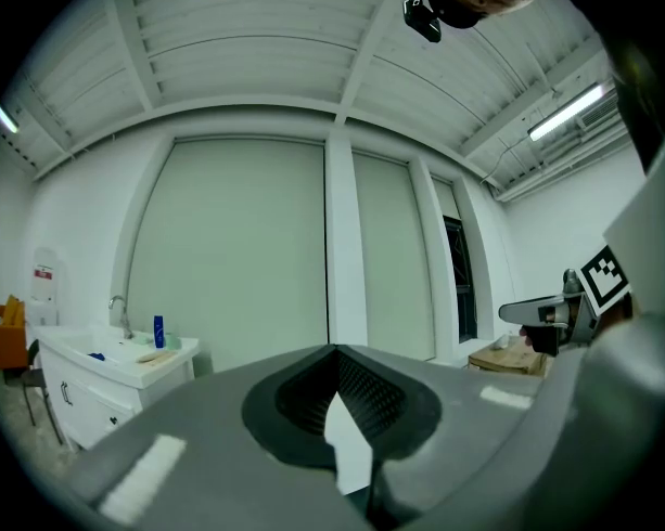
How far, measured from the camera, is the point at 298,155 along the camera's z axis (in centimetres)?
125.3

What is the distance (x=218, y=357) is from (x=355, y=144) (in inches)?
80.91

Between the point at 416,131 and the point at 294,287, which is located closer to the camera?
the point at 294,287

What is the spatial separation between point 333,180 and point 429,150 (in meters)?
1.465

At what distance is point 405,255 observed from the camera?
1.358 m

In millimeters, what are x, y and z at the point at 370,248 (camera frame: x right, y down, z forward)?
(298, -132, 1259)

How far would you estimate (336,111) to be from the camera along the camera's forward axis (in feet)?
3.774

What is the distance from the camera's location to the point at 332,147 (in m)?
1.213

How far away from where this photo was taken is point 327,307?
108.5 cm

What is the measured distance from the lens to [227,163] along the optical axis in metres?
1.049

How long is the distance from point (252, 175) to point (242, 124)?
1.750 feet

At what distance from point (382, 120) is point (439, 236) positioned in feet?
4.119

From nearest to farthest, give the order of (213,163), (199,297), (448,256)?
(199,297) → (213,163) → (448,256)

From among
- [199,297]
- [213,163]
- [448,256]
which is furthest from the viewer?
[448,256]

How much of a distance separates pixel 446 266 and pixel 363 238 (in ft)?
2.587

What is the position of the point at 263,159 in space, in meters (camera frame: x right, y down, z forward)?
(-0.572, -0.870, 1.146)

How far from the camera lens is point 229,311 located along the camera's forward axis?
89.1 centimetres

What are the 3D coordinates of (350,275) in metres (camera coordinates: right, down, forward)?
(0.118, 0.067, 1.042)

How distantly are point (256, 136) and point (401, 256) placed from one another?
1681 mm

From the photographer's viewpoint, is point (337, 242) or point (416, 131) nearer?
point (337, 242)

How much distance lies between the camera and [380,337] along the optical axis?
3.740 ft

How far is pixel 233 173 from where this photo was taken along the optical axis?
3.450 feet

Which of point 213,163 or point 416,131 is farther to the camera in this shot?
point 416,131
